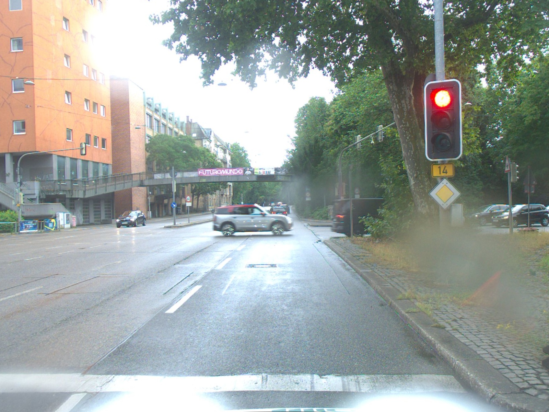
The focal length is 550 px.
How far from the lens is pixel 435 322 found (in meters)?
7.04

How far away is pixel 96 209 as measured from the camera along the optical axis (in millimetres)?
68208

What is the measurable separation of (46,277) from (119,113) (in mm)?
68925

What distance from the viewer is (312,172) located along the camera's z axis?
62030mm

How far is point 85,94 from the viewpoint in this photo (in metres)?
66.0

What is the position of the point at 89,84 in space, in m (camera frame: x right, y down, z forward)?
(-22.22, -13.88, 66.94)

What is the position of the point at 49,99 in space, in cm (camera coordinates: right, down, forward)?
(-2345, -1062, 5830)

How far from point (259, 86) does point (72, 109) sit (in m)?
43.3

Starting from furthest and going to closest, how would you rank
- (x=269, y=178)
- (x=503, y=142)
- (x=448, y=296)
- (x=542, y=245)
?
(x=269, y=178), (x=503, y=142), (x=542, y=245), (x=448, y=296)

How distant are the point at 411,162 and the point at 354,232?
547 cm

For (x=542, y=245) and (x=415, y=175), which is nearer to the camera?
(x=542, y=245)

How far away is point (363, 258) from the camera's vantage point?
48.4 feet

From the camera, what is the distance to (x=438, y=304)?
784 cm

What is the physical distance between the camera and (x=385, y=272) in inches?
450

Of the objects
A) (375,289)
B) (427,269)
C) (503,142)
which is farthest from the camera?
(503,142)

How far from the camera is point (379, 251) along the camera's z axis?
621 inches

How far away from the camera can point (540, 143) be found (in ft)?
193

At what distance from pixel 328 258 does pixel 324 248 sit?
158 inches

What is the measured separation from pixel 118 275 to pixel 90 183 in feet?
187

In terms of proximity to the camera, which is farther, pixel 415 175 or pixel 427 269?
pixel 415 175

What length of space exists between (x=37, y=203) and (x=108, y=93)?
21.3m

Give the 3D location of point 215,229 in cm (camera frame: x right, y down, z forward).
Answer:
(-320, 120, 2998)
